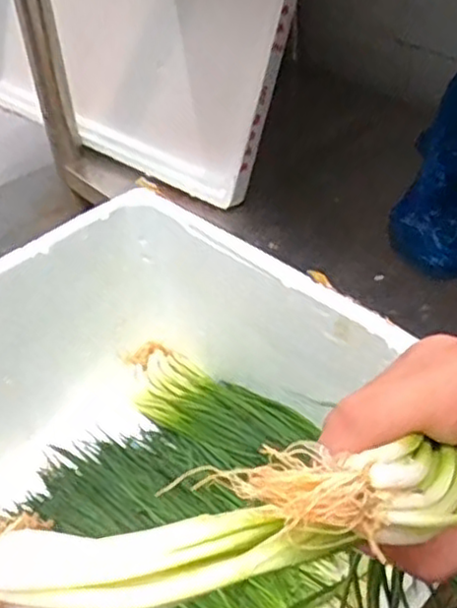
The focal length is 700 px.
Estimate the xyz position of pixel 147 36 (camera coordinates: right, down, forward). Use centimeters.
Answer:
(-11.9, -40.1, 108.7)

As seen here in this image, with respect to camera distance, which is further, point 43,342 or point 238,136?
point 238,136

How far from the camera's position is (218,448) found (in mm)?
902

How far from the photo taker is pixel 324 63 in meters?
1.296

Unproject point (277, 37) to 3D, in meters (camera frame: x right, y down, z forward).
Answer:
(0.067, -0.357, 0.954)

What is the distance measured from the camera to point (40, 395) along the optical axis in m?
0.938

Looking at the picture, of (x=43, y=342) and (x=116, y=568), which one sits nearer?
(x=116, y=568)

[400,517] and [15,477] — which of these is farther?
[15,477]

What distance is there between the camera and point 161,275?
953mm

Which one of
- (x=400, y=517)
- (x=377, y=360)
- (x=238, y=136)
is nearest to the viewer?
(x=400, y=517)

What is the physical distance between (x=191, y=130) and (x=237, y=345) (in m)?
0.375

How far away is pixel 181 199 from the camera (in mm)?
1098

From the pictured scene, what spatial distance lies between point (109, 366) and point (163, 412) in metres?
0.100

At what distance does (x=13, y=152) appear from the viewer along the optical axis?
61.58 inches

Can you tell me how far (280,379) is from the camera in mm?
886

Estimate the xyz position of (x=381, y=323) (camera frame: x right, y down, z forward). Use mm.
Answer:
(160, 20, 722)

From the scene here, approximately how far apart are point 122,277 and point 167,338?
0.134 m

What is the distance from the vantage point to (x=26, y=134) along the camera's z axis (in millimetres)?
1582

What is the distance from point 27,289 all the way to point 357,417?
2.211 feet

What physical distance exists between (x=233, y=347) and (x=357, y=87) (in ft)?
2.089

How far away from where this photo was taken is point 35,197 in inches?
55.24

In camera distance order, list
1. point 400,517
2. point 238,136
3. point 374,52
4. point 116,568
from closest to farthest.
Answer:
point 400,517
point 116,568
point 238,136
point 374,52

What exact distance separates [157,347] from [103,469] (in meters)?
0.208
